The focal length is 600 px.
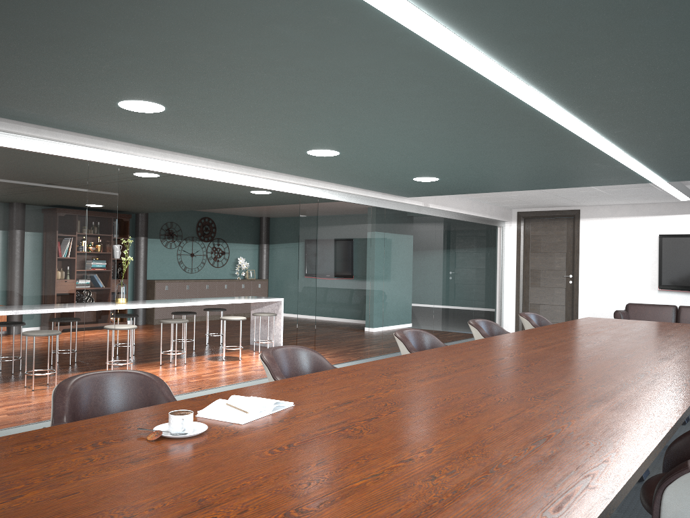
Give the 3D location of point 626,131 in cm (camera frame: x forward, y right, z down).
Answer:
(367, 173, -78)

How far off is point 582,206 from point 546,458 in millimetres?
8756

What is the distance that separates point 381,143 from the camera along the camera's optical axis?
164 inches

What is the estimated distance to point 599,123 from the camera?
11.4ft

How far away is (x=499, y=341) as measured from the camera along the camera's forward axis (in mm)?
3850

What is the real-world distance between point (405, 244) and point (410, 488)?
21.1 ft

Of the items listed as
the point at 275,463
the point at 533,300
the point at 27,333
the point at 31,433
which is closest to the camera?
the point at 275,463

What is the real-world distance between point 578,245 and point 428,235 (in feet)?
9.75

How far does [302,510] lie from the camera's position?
115 cm

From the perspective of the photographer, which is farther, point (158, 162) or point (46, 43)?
point (158, 162)

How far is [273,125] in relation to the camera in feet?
12.1

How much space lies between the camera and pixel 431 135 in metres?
3.90

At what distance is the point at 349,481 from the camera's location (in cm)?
131

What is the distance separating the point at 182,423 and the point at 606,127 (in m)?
3.06

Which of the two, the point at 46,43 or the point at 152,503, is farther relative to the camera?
the point at 46,43

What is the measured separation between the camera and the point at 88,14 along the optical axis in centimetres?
208

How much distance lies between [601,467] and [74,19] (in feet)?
7.19

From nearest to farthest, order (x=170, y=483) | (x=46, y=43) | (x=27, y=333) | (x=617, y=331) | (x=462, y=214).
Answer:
(x=170, y=483)
(x=46, y=43)
(x=27, y=333)
(x=617, y=331)
(x=462, y=214)

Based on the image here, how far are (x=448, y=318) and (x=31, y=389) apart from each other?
19.3 feet

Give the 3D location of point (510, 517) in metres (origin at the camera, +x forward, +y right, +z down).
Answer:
(1.14, 0.31, 0.49)

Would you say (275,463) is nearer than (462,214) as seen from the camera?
Yes

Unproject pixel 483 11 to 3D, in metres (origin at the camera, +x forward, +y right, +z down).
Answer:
(1.99, 0.46, -0.82)

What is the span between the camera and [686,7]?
193 centimetres
